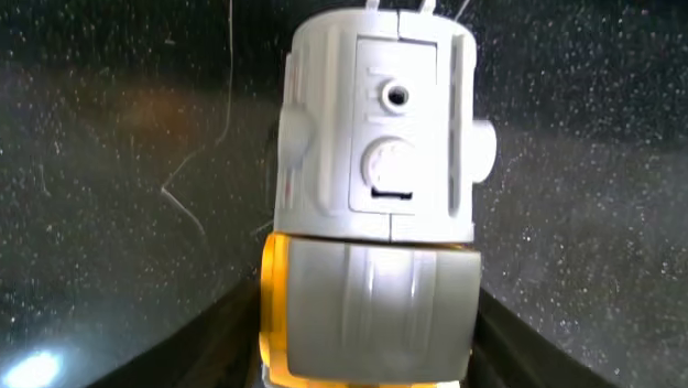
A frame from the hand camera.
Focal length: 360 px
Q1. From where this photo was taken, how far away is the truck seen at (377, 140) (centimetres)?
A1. Approximately 7.7cm.

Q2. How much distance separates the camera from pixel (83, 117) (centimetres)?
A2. Approximately 13.4cm.

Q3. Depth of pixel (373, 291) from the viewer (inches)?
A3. Approximately 2.9in.

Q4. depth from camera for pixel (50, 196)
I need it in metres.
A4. Approximately 0.131m.

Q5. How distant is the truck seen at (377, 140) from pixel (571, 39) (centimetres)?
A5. Approximately 13.0cm.

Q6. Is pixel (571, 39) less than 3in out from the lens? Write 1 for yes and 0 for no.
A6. 0

